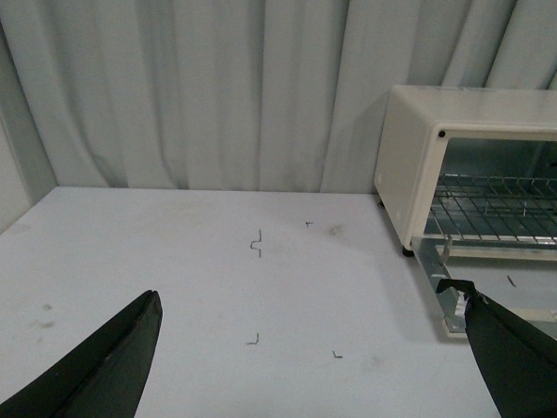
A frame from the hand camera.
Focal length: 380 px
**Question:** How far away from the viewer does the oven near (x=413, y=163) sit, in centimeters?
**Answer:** 48.7 cm

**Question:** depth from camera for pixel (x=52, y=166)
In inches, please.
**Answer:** 26.2 in

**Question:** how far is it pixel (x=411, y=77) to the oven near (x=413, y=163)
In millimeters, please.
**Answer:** 178 mm

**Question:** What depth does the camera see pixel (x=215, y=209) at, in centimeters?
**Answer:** 64.2 cm

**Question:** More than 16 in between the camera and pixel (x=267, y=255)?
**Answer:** yep

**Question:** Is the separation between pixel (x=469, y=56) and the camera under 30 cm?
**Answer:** nope

